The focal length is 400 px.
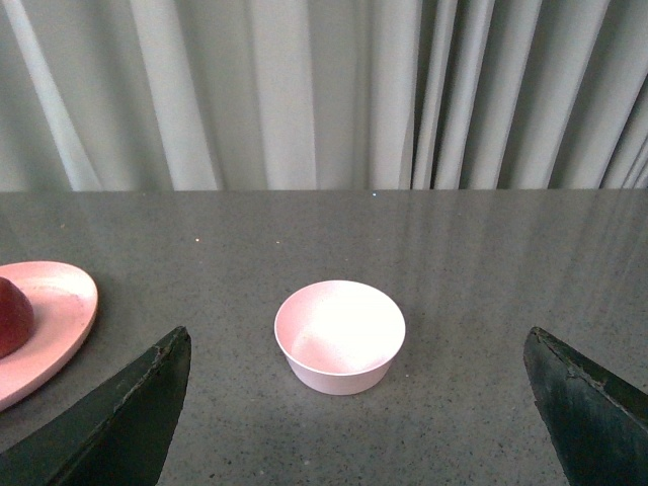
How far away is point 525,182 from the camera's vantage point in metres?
0.72

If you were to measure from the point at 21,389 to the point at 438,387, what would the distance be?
372mm

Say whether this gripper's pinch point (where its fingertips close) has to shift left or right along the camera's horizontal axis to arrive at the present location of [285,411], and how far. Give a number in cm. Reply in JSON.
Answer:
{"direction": "left", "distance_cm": 4.3}

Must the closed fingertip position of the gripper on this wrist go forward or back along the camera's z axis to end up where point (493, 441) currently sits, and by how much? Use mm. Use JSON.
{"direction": "forward", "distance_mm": 228}

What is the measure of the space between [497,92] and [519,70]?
0.04 meters

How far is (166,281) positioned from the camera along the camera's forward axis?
20.15 inches

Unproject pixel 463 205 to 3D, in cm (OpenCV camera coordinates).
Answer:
(23.8, -7.4, 69.1)

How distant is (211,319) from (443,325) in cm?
26.0

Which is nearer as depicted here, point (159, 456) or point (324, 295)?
point (159, 456)

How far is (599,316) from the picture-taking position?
45.3 cm

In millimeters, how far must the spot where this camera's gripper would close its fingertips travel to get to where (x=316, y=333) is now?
341

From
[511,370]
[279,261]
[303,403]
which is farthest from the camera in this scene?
[279,261]

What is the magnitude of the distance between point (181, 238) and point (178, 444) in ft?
1.11

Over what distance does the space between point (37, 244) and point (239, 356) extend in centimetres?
39.9

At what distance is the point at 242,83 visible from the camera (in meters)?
0.66

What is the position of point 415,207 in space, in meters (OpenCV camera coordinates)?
(0.155, -0.069, 0.685)

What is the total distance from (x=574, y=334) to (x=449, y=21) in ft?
1.42

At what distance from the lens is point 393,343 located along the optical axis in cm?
38.9

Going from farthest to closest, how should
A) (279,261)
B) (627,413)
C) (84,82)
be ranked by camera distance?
(84,82) > (279,261) > (627,413)

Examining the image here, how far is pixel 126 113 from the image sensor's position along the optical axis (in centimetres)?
69.1

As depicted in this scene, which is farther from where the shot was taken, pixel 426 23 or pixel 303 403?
pixel 426 23

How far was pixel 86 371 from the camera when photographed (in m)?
0.39

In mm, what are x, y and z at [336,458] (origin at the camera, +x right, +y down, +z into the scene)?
(10, 167, 319)

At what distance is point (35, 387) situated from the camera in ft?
1.19

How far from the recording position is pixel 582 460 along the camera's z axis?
3.17 inches

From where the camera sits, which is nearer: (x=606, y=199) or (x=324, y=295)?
(x=324, y=295)

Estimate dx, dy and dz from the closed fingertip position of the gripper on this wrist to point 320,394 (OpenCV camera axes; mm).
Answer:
(-11, 113, 270)
